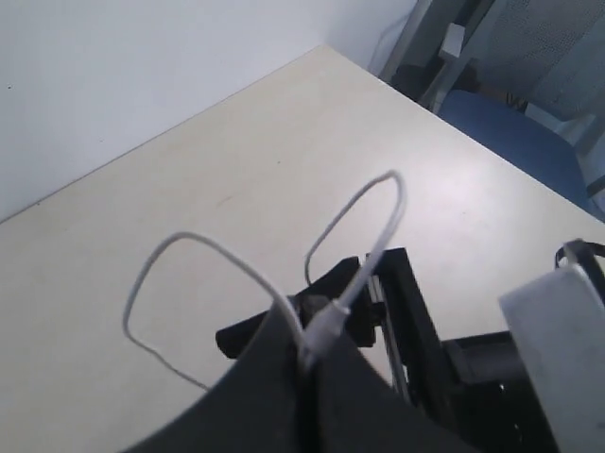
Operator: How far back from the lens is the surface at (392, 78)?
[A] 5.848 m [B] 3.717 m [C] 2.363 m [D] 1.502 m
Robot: D
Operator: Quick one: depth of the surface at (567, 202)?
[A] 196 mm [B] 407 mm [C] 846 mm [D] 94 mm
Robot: C
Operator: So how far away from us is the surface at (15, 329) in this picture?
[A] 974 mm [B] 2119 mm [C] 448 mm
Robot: C
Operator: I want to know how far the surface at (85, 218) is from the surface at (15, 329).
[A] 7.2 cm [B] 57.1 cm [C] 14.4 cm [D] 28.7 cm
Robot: C
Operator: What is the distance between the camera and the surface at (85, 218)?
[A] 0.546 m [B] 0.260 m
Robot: A
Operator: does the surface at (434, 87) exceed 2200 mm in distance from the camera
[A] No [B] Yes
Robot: A
